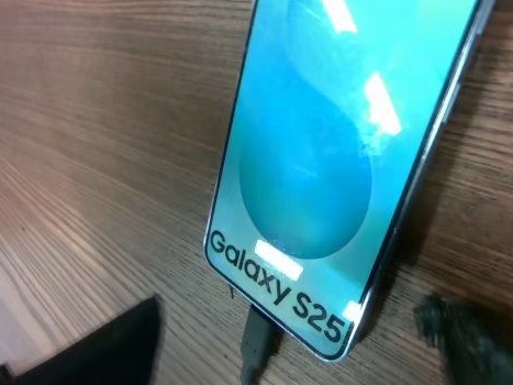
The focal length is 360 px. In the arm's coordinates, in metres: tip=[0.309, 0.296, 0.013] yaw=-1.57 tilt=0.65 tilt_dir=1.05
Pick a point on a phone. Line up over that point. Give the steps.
Phone: pixel (357, 56)
Spot straight below the gripper: (332, 295)
Gap right in the image ≈ 0.006 m
Gap up in the image ≈ 0.069 m
Image right, in the arm's axes = (cos(yaw), sin(yaw)) = (cos(-1.57), sin(-1.57)) = (0.001, -1.000)
Image up, in the arm's axes = (-sin(yaw), cos(yaw)) = (1.000, 0.001)
Move = gap right × image right + gap up × image up = 0.006 × (0.001, -1.000) + 0.069 × (1.000, 0.001) = (0.069, -0.006) m
Goal = tip + move = (0.309, 0.296) + (0.069, -0.006) = (0.378, 0.290) m
Length of the move = √(0.069² + (-0.006)²) = 0.069 m
Lined up before the move (within 0.02 m)? 0.069 ≥ 0.02, so no
